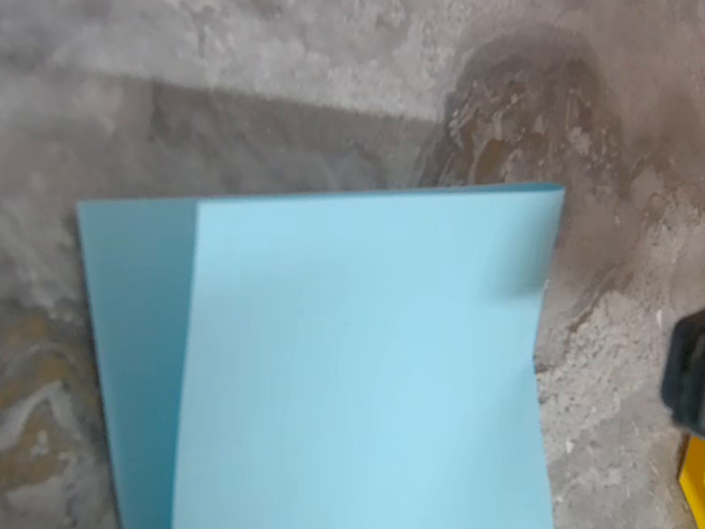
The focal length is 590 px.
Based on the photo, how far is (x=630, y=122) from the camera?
19.8 centimetres

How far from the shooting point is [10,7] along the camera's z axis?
0.228 ft

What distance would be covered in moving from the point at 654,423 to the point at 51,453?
200mm

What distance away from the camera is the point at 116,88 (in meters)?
0.078

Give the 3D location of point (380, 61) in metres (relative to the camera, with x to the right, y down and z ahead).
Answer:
(0.005, -0.035, 0.115)

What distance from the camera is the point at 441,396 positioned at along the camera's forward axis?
118mm

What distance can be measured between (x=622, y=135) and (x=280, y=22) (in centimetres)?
13.5

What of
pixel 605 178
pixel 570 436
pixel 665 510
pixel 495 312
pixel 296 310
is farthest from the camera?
pixel 665 510

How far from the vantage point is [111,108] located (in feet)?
0.253

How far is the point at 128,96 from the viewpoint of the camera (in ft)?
0.259

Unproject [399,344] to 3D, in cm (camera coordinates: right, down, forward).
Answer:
(0.8, 1.4, 10.9)

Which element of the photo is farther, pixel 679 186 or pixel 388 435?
pixel 679 186

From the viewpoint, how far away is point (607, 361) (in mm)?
181

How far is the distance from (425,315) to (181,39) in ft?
0.205

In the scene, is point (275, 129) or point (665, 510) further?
point (665, 510)

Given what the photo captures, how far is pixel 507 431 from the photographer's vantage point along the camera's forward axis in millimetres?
135

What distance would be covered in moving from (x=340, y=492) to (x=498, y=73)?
0.097 m

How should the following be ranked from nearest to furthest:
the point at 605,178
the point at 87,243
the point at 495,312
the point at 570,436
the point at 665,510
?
the point at 87,243 → the point at 495,312 → the point at 570,436 → the point at 605,178 → the point at 665,510

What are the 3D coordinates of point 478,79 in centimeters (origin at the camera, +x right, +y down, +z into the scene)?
(2.8, -3.8, 13.9)

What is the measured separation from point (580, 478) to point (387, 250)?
0.102m

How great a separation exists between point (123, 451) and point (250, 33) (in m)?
0.061

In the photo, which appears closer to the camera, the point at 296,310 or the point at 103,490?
the point at 103,490

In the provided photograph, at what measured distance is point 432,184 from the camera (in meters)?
0.124
